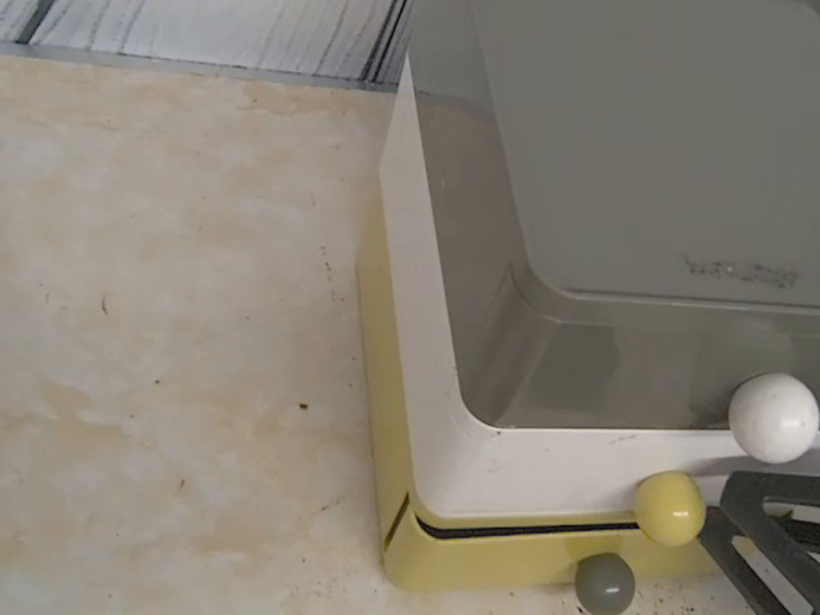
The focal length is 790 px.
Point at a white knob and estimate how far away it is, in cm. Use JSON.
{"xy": [773, 406], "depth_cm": 26.0}
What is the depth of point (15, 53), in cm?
50.8
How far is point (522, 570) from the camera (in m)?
0.372
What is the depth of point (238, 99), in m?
0.525
